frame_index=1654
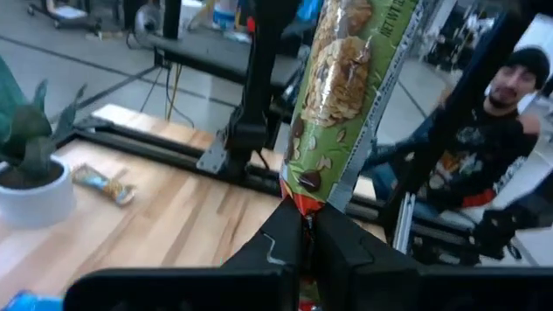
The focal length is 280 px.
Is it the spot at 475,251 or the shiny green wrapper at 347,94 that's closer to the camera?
the shiny green wrapper at 347,94
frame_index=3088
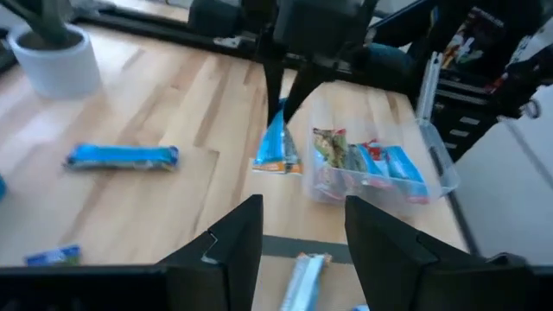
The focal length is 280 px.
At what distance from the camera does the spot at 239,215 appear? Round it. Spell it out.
eight centimetres
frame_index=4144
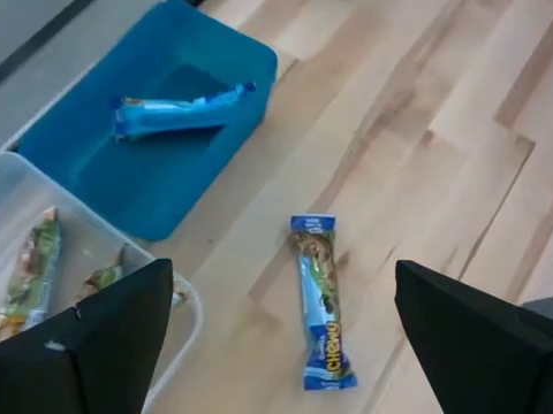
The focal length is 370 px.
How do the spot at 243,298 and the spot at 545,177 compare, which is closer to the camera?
the spot at 243,298
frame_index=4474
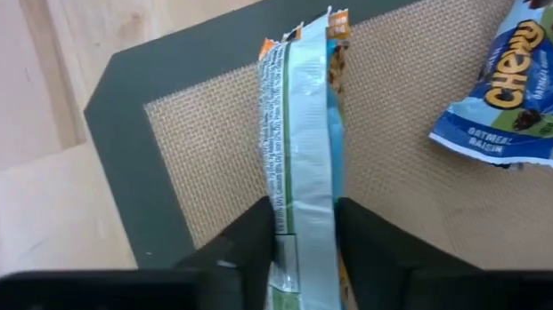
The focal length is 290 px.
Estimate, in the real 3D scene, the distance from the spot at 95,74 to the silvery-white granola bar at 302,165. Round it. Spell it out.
ten centimetres
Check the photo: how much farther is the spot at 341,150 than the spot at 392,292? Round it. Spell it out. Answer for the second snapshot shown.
thirty-five centimetres
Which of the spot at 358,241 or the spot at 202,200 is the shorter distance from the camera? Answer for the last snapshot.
the spot at 358,241
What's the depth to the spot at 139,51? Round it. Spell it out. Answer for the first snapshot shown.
three hundred thirty-nine centimetres
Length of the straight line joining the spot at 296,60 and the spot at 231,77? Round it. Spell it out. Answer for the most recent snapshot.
three centimetres
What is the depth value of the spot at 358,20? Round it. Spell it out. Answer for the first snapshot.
nine centimetres
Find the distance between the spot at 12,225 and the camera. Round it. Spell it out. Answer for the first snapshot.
forty-three centimetres
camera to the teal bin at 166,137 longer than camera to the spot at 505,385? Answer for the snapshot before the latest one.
yes
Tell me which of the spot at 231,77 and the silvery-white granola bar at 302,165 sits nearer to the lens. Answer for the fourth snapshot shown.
the silvery-white granola bar at 302,165
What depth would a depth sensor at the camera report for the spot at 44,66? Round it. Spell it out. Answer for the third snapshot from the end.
thirty-nine centimetres
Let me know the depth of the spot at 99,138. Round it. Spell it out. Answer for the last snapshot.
twelve centimetres
